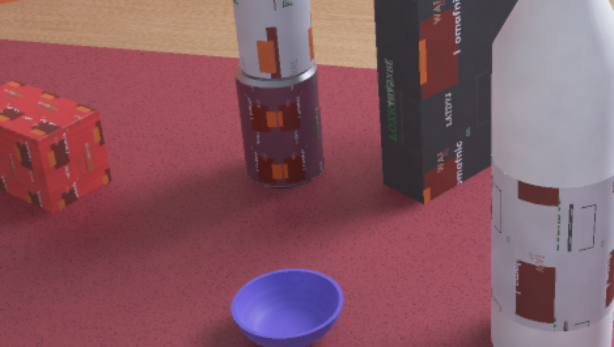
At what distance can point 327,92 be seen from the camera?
3.795 ft

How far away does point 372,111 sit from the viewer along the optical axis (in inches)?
43.67

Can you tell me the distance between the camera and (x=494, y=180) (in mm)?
706

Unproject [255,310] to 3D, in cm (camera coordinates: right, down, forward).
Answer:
(-3.8, 10.4, 82.2)

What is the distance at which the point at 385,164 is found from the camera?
96.8 cm

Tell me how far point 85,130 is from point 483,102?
361 millimetres

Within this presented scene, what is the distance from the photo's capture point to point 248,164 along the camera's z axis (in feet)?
3.275

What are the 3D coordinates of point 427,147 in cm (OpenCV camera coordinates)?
(10.4, -2.3, 92.2)

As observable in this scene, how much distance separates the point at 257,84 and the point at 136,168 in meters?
0.177

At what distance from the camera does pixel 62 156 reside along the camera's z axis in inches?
38.35

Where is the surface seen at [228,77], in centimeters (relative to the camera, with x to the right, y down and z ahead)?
(-8.8, -10.7, 120.7)

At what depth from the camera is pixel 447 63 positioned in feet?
2.954

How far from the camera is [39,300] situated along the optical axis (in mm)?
875

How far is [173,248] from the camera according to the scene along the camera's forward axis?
0.923 metres
